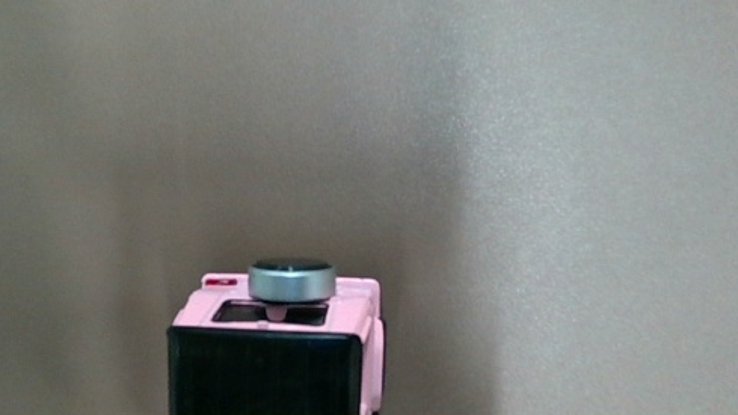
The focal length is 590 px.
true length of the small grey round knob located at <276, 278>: 2 cm
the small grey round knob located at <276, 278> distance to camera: 13 cm
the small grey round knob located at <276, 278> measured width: 1 cm
